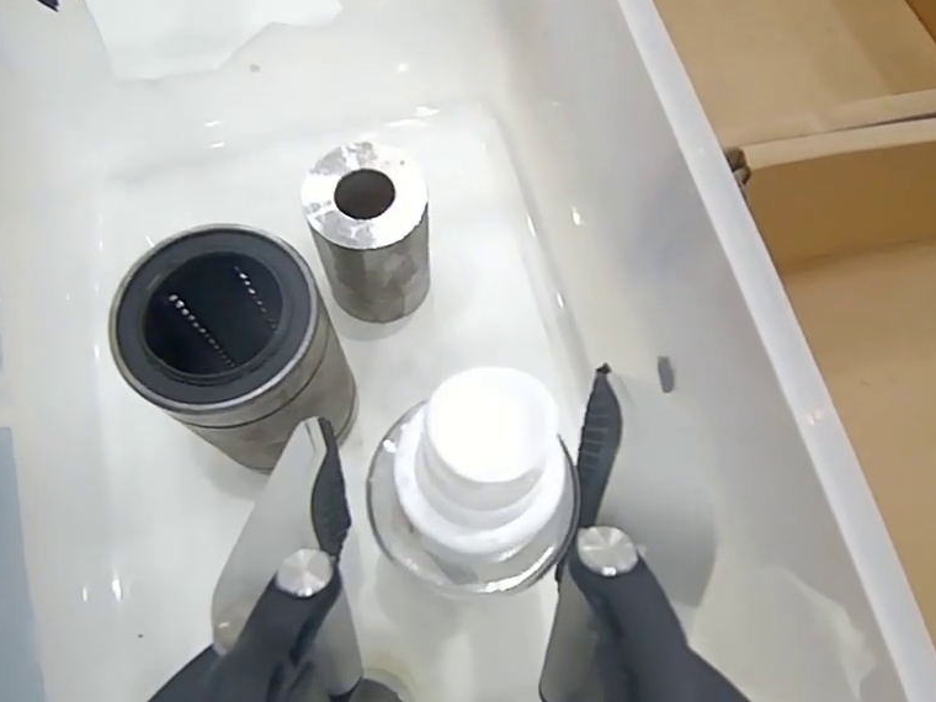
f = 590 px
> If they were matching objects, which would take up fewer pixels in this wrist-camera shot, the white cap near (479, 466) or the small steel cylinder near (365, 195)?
the small steel cylinder
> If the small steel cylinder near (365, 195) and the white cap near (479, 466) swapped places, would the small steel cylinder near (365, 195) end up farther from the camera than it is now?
no
